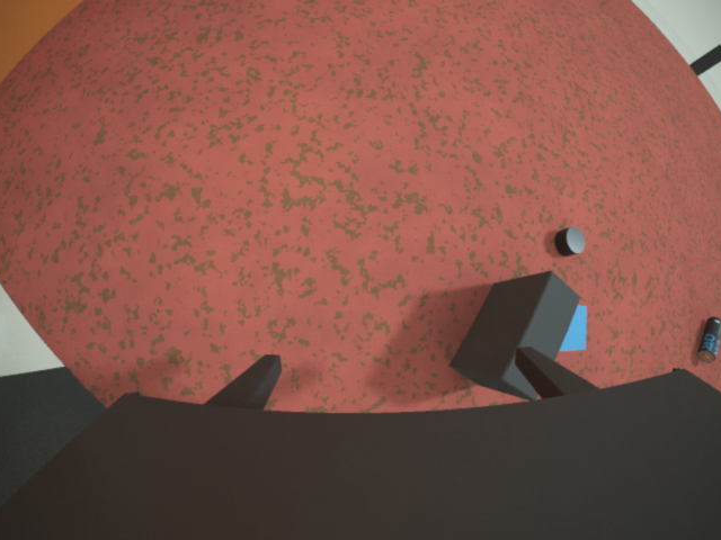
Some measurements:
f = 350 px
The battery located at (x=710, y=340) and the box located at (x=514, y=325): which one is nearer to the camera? The box.
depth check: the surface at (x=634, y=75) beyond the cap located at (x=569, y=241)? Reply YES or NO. YES.
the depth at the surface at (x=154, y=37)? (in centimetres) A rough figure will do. 20 centimetres.
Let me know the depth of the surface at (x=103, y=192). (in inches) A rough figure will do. 7 inches.
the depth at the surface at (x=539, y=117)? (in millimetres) 249 millimetres.
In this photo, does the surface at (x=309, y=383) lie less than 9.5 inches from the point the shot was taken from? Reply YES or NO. YES.
